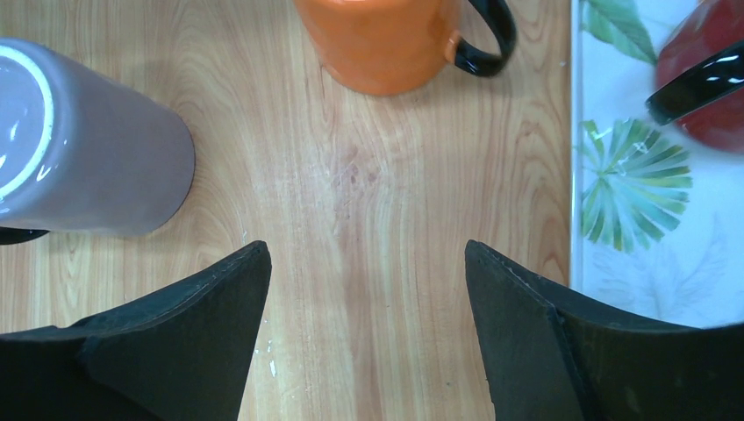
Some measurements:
If this photo were rotated a quarter turn anticlockwise, which part would the handle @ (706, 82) end up in, bottom or top?
a) top
b) bottom
a) top

Does a tool sliding straight from the orange mug to the handle move toward the image's left edge?
a) no
b) yes
a) no

Which way should the leaf-print tray @ (657, 224) slide to get closer to the centre of the photo, right or left?
a) right
b) left
b) left

